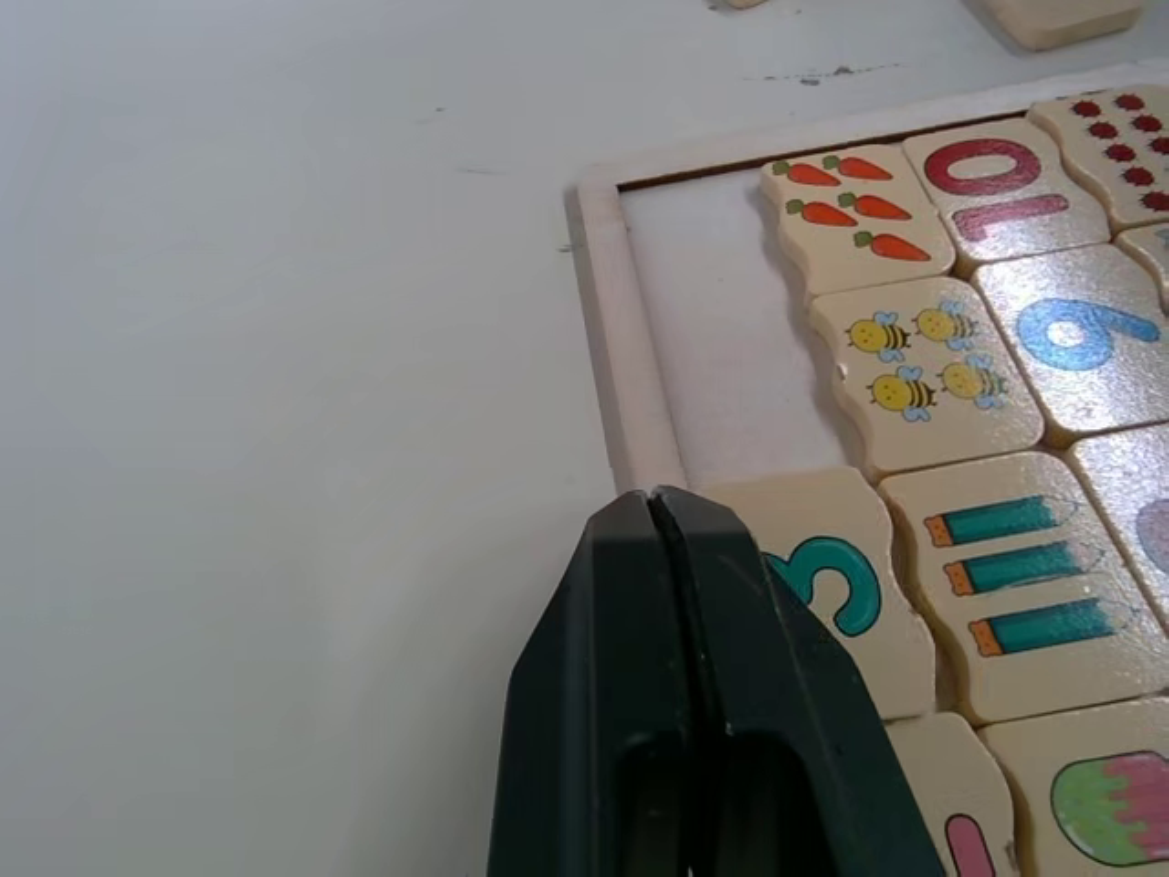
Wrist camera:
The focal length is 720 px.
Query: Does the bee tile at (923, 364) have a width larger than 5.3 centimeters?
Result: No.
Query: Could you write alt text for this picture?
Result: A dark gripper hovers over a wooden number-matching puzzle with some pieces missing from its tray.
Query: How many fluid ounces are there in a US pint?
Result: There are 16 US fluid ounces in a US pint.
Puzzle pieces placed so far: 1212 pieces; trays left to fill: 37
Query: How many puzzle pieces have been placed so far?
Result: 1212 pieces
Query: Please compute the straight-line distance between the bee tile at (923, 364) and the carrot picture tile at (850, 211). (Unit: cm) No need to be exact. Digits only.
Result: 4
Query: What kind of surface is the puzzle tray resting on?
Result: It's resting on a smooth, pale surface with a few dark scuffs.
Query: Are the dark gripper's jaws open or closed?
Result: Closed
